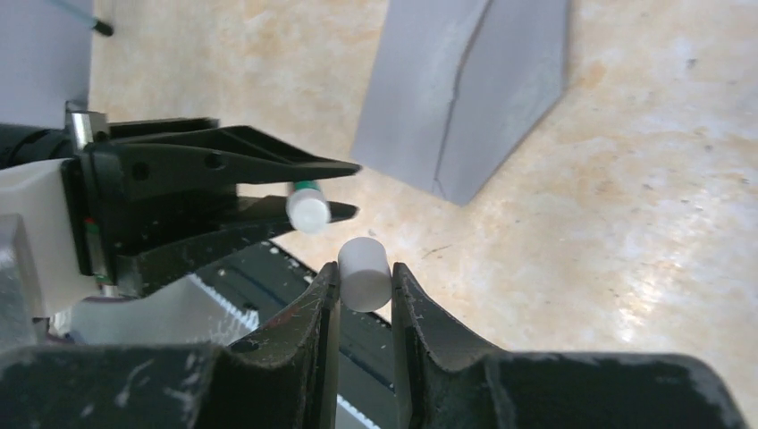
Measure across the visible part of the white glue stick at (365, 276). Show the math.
Actual span: about 2.8 cm
Edges: (362, 237), (368, 311)
Apparent span = sqrt((368 - 362)^2 + (311 - 237)^2) = 74 px
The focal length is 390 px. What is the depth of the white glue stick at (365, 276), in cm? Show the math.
Distance from the camera = focal length * actual span / apparent span = 390 * 2.8 / 74 = 14.8 cm
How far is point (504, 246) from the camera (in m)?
0.331
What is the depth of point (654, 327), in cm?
28.5
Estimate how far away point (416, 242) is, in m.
0.372
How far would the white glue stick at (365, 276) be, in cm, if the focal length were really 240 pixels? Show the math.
Distance from the camera = focal length * actual span / apparent span = 240 * 2.8 / 74 = 9.1 cm
